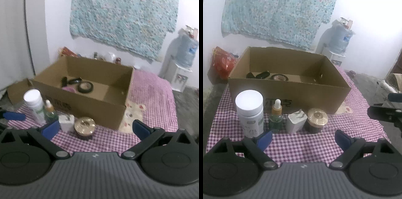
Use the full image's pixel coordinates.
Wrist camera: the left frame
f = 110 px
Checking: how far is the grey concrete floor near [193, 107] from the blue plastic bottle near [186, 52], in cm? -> 72.8
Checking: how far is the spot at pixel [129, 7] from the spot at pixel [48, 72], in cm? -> 131.6
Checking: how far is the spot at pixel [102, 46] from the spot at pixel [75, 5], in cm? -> 73.8
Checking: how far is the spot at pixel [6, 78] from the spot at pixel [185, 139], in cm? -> 149.4
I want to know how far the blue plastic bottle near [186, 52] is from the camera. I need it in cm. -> 99.7
